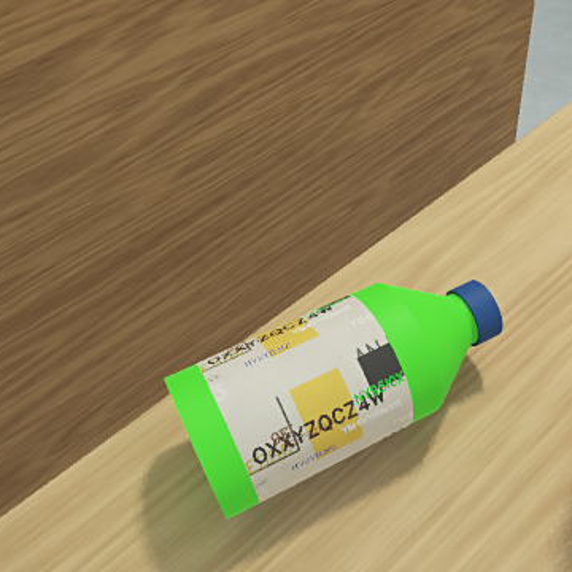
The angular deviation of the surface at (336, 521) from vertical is 90°.
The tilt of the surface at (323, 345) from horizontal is 5°.
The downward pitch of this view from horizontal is 48°.
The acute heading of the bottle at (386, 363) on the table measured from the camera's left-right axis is 25°.
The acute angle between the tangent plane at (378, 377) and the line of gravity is 46°.
